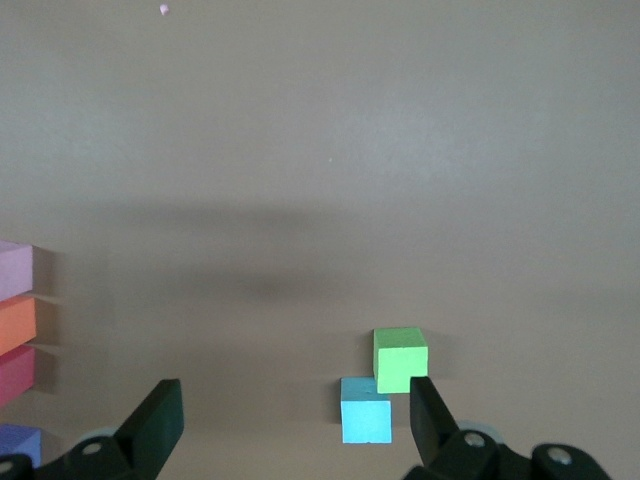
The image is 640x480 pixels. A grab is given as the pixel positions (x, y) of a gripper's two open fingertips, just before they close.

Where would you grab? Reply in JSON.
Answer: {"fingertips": [[367, 358], [430, 357]]}

